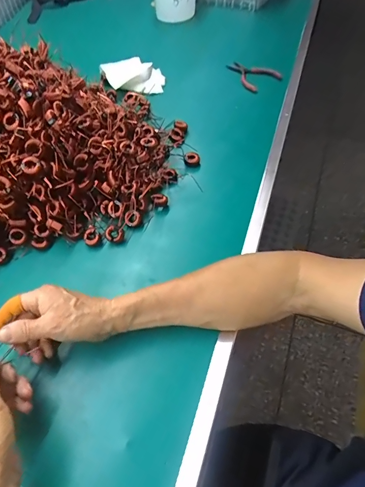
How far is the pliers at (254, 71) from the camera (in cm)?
73.6
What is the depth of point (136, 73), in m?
0.73
